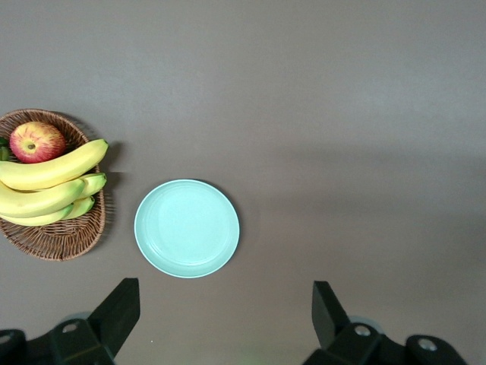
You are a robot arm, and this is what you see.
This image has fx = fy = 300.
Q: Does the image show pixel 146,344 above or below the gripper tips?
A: below
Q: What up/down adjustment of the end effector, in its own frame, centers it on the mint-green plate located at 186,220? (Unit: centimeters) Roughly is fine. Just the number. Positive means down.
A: 4
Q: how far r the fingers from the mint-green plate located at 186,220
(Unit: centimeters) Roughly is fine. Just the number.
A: 42
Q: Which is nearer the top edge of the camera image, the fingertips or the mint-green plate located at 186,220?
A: the mint-green plate located at 186,220
